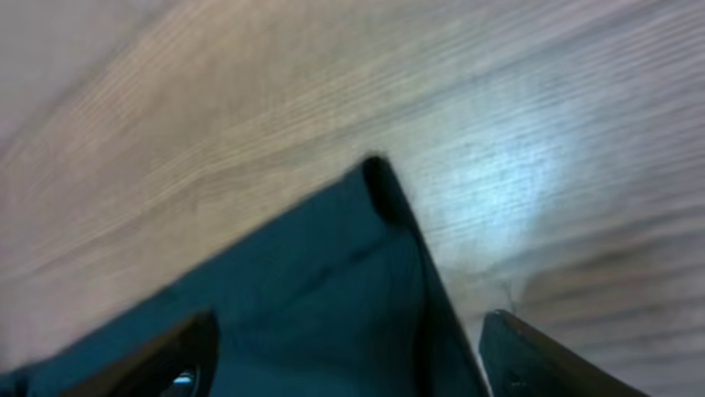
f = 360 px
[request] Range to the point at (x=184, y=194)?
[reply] approx. 27.3 centimeters
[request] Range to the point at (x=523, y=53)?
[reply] approx. 16.3 centimeters
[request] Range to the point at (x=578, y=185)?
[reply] approx. 15.1 centimeters
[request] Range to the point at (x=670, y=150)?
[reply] approx. 13.7 centimeters
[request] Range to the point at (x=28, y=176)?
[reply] approx. 40.5 centimeters
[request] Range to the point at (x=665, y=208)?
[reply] approx. 13.7 centimeters
